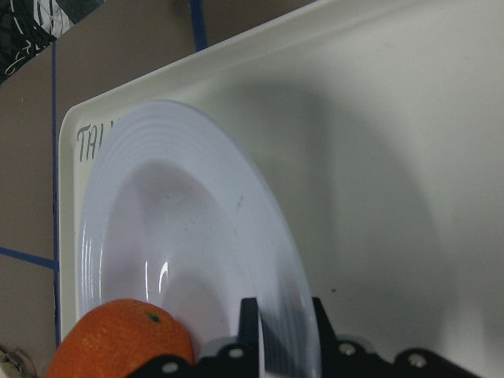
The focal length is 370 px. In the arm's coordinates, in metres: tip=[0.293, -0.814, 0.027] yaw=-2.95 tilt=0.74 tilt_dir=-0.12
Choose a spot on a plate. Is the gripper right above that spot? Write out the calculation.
Plate: at (184, 230)
Spot straight below the gripper: (308, 311)
Offset right in the picture ≈ -0.071 m
Offset up in the picture ≈ 0.040 m
Picture right, in the arm's axes = (cos(yaw), sin(yaw)) = (cos(-2.95), sin(-2.95)) = (-0.982, -0.190)
Picture up, in the arm's axes = (-sin(yaw), cos(yaw)) = (0.190, -0.982)
Move = offset right × picture right + offset up × picture up = -0.071 × (-0.982, -0.190) + 0.040 × (0.190, -0.982) = (0.077, -0.026) m
Target = tip + move = (0.293, -0.814) + (0.077, -0.026) = (0.370, -0.840) m
Distance to move = √(0.077² + (-0.026)²) = 0.081 m
Lined up (within 0.02 m)? 0.081 ≥ 0.02, so no
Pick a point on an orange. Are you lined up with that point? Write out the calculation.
Orange: at (124, 332)
Spot straight below the gripper: (308, 311)
Offset right in the picture ≈ -0.059 m
Offset up in the picture ≈ -0.006 m
Picture right, in the arm's axes = (cos(yaw), sin(yaw)) = (cos(-2.95), sin(-2.95)) = (-0.982, -0.190)
Picture up, in the arm's axes = (-sin(yaw), cos(yaw)) = (0.190, -0.982)
Move = offset right × picture right + offset up × picture up = -0.059 × (-0.982, -0.190) + (-0.006) × (0.190, -0.982) = (0.057, 0.017) m
Target = tip + move = (0.293, -0.814) + (0.057, 0.017) = (0.350, -0.797) m
Distance to move = √(0.057² + 0.017²) = 0.059 m
Lined up (within 0.02 m)? 0.059 ≥ 0.02, so no
